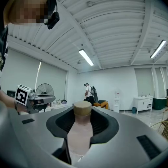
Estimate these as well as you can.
<question>Tell me which of the spot at pixel (80, 51) and the spot at pixel (65, 99) is more distant from the lens.</question>
<answer>The spot at pixel (65, 99)</answer>
<question>Tell me which of the spot at pixel (108, 53) and the spot at pixel (70, 74) is more distant from the lens.</question>
<answer>The spot at pixel (70, 74)</answer>
<question>Tell me which of the spot at pixel (123, 106) and the spot at pixel (64, 78) is more distant from the lens.</question>
<answer>The spot at pixel (64, 78)</answer>
<question>What's the camera's distance to the spot at pixel (119, 67), in m?</question>
<answer>2.78m</answer>
